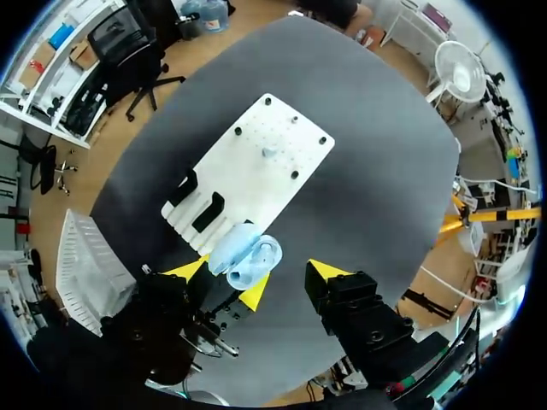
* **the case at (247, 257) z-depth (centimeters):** 12.9
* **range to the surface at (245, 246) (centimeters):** 12.9
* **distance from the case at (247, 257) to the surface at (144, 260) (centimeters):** 28.5
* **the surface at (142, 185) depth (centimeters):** 30.1
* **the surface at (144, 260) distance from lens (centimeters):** 28.7
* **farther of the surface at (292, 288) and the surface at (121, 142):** surface at (121, 142)
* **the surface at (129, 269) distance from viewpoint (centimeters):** 28.6
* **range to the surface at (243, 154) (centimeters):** 29.1
